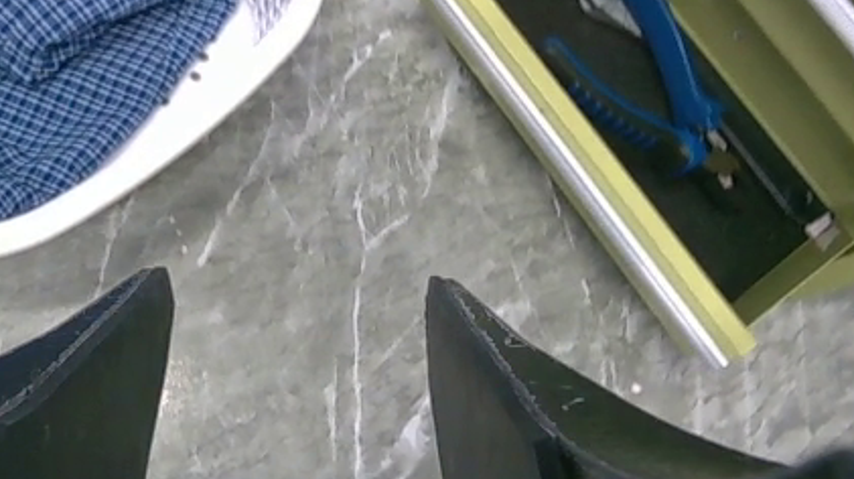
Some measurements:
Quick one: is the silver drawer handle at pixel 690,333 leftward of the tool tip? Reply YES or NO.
NO.

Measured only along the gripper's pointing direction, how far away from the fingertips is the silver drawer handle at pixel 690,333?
10.1 cm.

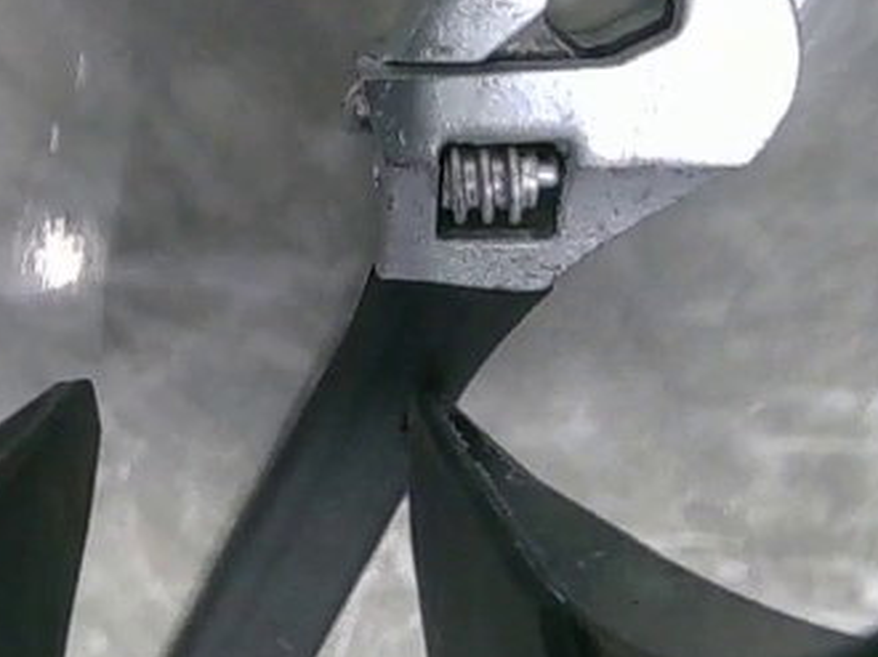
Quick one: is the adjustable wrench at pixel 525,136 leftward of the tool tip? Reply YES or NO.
NO.

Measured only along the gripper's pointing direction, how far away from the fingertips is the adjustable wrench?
1.5 cm.

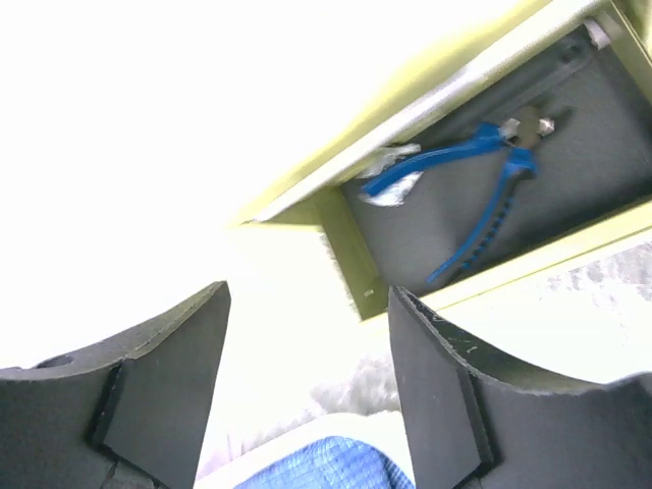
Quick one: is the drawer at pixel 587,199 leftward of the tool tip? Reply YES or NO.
NO.

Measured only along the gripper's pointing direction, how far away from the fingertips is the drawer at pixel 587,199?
11.9 cm.

